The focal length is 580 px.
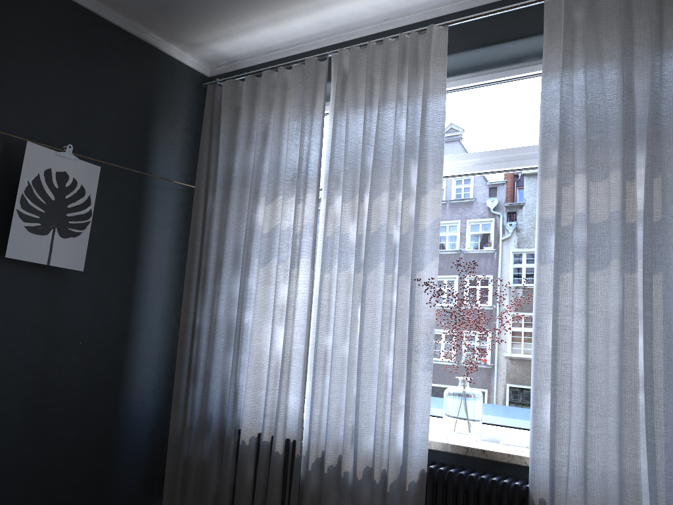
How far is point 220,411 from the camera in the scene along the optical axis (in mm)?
3193

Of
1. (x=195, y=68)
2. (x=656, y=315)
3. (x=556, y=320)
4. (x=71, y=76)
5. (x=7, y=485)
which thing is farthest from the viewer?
(x=195, y=68)

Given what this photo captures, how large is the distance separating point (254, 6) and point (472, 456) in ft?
8.27

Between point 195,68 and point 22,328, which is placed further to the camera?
point 195,68

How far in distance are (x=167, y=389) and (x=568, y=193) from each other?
8.48ft

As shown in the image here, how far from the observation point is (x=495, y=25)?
2.83 meters

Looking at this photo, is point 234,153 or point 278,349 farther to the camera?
point 234,153

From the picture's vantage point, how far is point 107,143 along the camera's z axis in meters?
3.28

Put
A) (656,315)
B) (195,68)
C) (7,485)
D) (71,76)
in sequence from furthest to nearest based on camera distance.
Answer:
(195,68)
(71,76)
(7,485)
(656,315)

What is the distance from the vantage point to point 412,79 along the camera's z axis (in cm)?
280

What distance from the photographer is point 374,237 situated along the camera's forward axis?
9.15 feet

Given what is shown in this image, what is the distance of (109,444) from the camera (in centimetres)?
326

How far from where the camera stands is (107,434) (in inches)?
128

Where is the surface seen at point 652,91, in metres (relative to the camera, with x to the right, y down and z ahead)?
(1.19, -0.64, 2.20)

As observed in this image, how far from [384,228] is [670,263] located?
1213mm

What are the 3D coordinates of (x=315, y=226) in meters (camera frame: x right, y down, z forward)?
(-0.11, -0.18, 3.00)

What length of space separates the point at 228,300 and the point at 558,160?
6.14ft

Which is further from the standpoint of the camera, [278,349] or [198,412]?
[198,412]

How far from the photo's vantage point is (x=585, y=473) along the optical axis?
2.13m

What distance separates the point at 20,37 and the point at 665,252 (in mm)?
3053

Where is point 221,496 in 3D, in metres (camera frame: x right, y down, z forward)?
(-0.61, 1.24, 3.09)

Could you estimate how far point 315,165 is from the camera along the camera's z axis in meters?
3.14

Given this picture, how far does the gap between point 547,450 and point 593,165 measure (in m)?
1.12
